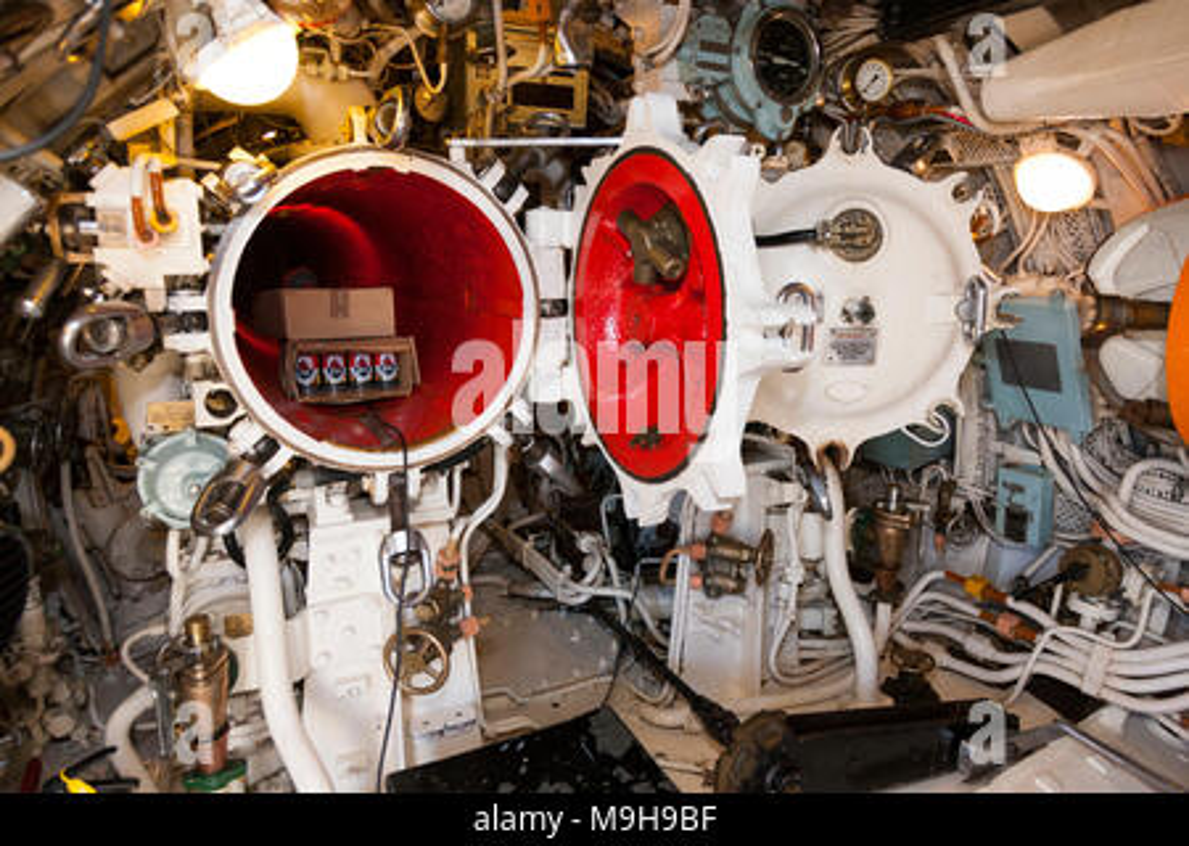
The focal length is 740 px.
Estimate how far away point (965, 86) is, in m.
2.145
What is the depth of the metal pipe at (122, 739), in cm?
181.4
